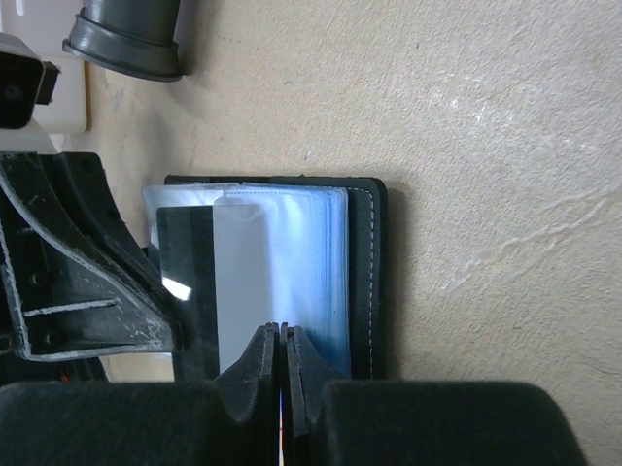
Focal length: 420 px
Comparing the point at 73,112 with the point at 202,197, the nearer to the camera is the point at 202,197.
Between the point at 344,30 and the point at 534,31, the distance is 0.059 m.
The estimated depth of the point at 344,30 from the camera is 0.135 m.
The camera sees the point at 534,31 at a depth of 0.095 m.
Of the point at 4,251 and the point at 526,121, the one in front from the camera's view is the point at 526,121.
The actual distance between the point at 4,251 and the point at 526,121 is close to 0.215 m.
